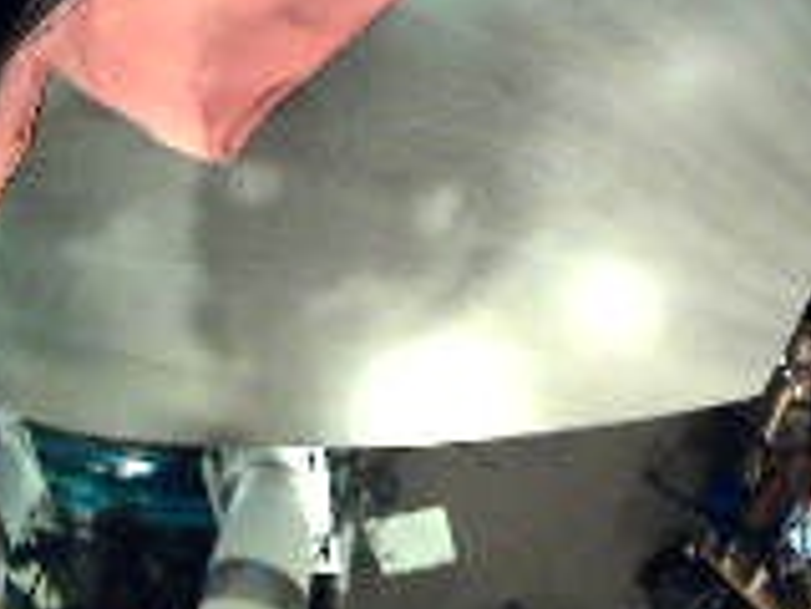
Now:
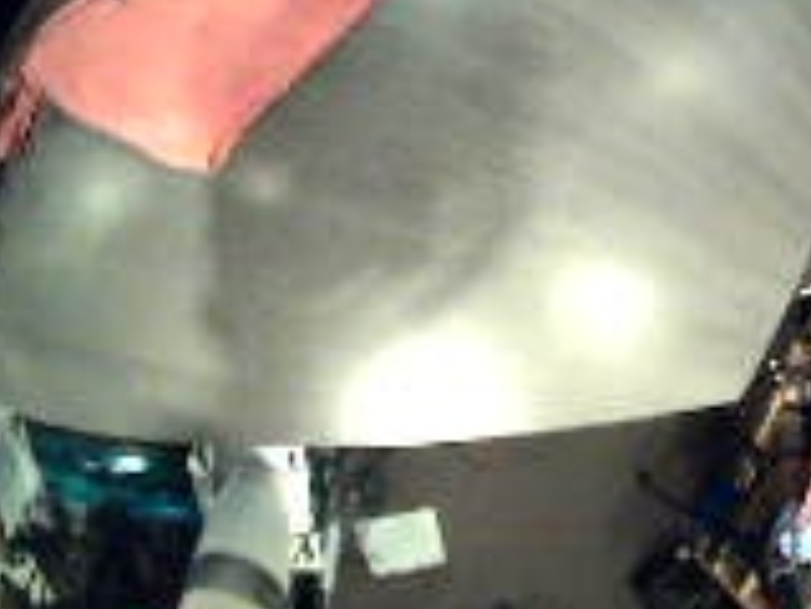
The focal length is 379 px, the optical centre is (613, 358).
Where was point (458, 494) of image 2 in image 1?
[469, 493]
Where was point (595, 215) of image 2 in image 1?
[618, 210]
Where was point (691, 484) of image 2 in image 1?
[699, 481]
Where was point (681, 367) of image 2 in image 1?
[698, 365]
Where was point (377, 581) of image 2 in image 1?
[386, 580]
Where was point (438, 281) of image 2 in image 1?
[460, 277]
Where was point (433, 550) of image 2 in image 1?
[442, 549]
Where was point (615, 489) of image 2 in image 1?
[624, 487]
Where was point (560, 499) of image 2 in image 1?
[569, 497]
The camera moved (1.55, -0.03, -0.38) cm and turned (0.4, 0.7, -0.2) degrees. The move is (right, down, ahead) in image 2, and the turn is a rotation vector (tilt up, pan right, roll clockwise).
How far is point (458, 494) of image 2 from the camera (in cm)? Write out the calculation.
Same point in image 1: (469, 493)
Lens distortion: too large to triangulate
Estimated depth ≈ 123.1 cm
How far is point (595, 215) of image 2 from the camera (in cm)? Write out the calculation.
Same point in image 1: (618, 210)
Lens distortion: small
Without the rotation = (618, 210) rotated by (-0.4, -0.7, 0.2) degrees = (614, 213)
Shift in x = 614 - 595 = 19 px
Pixels from centre = 614 - 613 = 1 px
Depth = (focal length * move right - pixels from centre * move ahead) / shift = (379 * 1.55 - 1 * (-0.38)) / 19 = (587.45 - (-0.38)) / 19 = 587.83 / 19 = 30.9 cm
